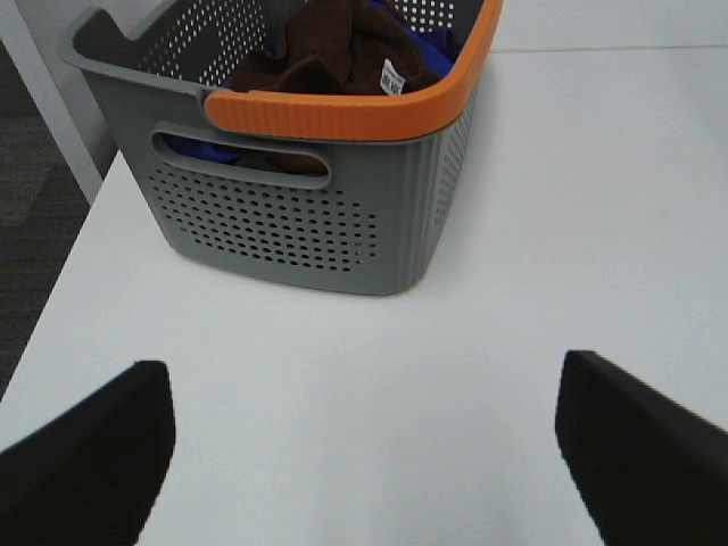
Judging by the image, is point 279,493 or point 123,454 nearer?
point 123,454

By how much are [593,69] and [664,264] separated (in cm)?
30.1

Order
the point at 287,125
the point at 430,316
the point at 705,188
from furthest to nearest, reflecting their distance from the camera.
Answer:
the point at 705,188
the point at 430,316
the point at 287,125

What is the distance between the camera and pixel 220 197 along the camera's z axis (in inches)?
15.38

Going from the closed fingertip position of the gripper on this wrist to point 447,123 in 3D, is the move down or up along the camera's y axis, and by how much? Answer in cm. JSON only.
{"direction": "up", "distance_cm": 10.3}

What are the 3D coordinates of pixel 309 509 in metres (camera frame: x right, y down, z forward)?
(-0.032, 0.160, 0.347)

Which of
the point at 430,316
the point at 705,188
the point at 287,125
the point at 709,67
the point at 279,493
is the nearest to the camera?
the point at 287,125

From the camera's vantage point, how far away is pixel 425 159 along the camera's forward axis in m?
0.34

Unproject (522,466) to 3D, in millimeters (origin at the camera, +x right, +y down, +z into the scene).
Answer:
(102, 139, 359)

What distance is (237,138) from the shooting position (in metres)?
0.34

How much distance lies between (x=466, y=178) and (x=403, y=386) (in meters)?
0.23

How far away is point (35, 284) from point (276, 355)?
123.8 cm

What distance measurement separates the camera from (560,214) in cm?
50.9

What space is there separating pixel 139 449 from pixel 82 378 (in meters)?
0.35

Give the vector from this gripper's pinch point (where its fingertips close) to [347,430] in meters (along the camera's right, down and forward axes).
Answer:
(-0.010, 0.091, 0.259)

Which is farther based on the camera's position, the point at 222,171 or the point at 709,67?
the point at 709,67

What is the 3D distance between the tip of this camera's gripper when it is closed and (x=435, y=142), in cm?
23.9

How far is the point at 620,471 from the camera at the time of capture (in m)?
0.10

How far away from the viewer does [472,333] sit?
427 millimetres

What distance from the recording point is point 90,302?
18.10 inches

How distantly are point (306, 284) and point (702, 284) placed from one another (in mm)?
315

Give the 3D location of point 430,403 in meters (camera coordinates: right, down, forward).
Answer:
(0.048, 0.108, 0.391)

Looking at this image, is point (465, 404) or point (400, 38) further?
point (400, 38)

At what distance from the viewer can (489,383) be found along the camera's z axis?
39.9cm

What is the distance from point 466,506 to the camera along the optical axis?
1.131ft

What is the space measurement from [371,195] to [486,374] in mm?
157

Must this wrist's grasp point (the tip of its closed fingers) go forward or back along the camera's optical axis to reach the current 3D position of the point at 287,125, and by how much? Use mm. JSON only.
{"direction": "forward", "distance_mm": 192}
